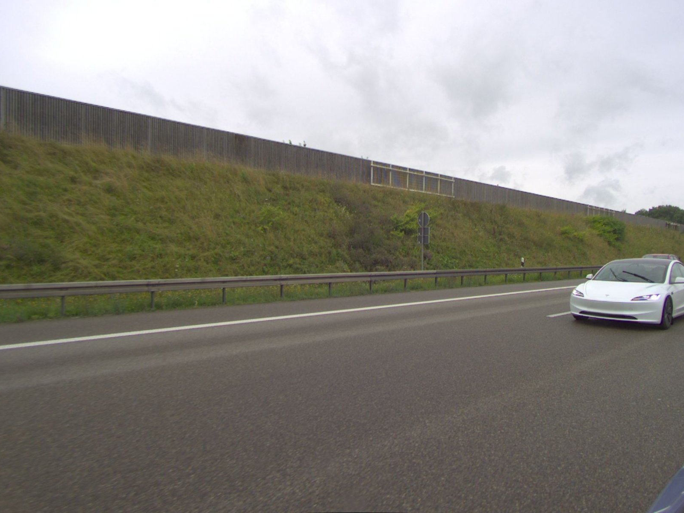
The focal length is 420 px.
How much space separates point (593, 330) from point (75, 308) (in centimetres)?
1199

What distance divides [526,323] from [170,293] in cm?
922

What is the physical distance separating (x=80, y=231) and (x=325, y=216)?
468 inches

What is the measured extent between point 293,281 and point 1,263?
339 inches

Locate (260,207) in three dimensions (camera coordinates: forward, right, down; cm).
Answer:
(2189, -417, -240)

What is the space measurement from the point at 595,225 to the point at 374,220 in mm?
39492

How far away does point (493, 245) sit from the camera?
31.4 meters

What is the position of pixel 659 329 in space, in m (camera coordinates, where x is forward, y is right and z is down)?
(8.22, 6.33, 1.40)

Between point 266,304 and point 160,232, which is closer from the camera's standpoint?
point 266,304

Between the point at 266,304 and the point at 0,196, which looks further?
the point at 0,196

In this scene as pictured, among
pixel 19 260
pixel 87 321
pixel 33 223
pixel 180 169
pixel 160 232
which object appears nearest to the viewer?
pixel 87 321

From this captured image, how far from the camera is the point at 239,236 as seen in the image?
18737 millimetres

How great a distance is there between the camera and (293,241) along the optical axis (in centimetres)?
2027

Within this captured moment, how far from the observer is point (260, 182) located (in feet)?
79.5

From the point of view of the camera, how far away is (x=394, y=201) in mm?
29994

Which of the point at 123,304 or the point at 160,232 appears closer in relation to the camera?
the point at 123,304

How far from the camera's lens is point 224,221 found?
19450mm

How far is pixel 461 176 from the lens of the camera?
4010cm

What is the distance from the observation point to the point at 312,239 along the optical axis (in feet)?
70.1

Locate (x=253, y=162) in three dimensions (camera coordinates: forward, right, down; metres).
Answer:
(26.81, -5.55, -5.71)

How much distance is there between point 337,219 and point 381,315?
48.3 ft

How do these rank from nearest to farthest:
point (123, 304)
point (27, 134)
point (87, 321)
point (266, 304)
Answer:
1. point (87, 321)
2. point (123, 304)
3. point (266, 304)
4. point (27, 134)

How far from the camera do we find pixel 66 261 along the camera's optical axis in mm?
14227
